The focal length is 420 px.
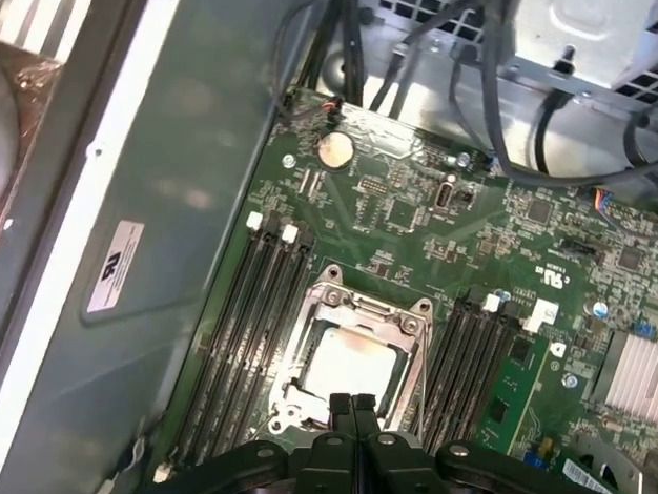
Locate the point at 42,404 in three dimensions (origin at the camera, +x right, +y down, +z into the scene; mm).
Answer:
(-82, 45, 118)

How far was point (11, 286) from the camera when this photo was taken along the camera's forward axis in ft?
0.30

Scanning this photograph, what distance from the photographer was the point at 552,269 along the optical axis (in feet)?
0.78

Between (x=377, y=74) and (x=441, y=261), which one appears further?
(x=377, y=74)

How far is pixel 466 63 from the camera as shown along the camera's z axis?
0.26 m

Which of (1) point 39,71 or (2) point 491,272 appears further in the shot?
(1) point 39,71

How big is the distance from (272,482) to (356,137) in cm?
18.8

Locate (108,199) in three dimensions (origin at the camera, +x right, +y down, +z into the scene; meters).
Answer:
(-0.051, -0.011, 0.096)

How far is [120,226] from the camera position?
126 mm

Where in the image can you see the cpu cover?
(365, 306)

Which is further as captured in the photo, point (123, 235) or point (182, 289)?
point (182, 289)

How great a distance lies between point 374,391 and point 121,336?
0.445ft

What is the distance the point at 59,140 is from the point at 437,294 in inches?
7.79

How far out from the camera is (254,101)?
0.675 ft

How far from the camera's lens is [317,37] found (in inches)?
10.24

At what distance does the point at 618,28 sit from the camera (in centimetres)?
16.0

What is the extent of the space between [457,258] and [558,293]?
6.2 centimetres

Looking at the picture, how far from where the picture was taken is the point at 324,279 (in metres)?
0.24
